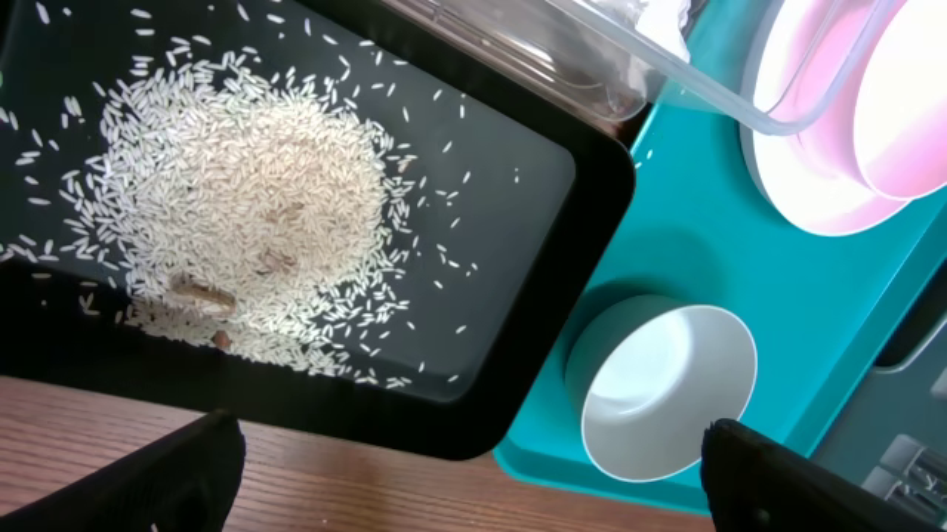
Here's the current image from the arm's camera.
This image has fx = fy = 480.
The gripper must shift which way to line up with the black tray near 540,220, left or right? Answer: Right
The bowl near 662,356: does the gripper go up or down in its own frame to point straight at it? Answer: Down
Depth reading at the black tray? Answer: 27.2 cm
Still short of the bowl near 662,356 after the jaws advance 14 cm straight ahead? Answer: Yes
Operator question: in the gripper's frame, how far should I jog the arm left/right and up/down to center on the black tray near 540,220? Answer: Right 3.7 cm / down 2.4 cm
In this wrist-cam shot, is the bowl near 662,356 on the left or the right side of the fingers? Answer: Right
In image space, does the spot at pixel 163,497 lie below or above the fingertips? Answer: Below
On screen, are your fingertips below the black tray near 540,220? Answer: Yes
